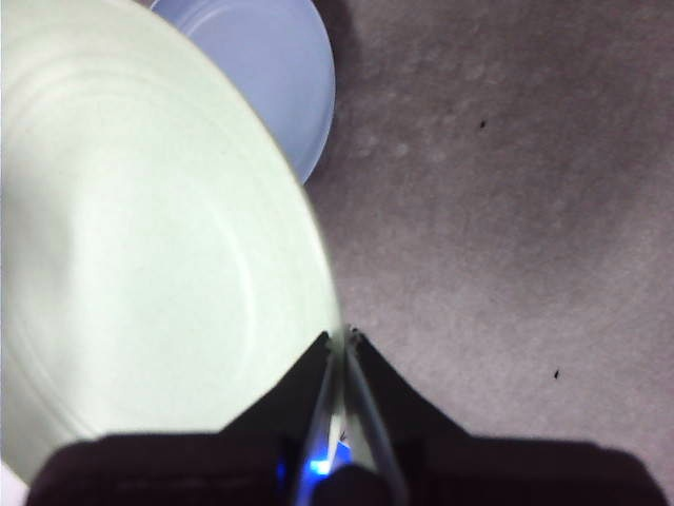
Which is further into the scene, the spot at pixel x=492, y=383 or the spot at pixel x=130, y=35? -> the spot at pixel x=492, y=383
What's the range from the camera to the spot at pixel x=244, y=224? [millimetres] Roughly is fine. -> 150 millimetres
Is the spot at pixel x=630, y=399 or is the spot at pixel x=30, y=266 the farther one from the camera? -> the spot at pixel x=630, y=399
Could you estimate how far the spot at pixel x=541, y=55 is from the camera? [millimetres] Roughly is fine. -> 293 millimetres
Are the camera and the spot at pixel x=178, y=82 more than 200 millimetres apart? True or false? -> false
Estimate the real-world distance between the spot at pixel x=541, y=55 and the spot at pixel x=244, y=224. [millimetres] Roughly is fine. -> 237 millimetres
